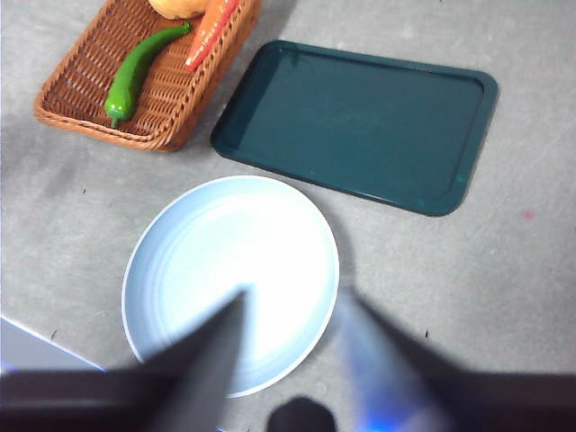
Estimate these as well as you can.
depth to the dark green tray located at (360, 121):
41.3 cm
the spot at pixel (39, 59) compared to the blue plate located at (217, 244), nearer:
the blue plate located at (217, 244)
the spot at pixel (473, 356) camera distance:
30.8 cm
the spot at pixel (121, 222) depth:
43.2 cm
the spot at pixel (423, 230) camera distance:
35.6 cm
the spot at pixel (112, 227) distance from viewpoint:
43.2 cm
